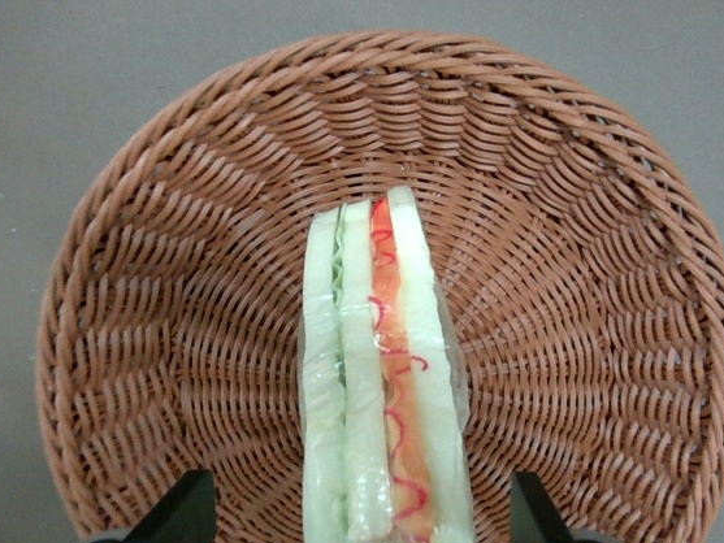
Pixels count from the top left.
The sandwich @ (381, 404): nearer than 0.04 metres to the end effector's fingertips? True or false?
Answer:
True
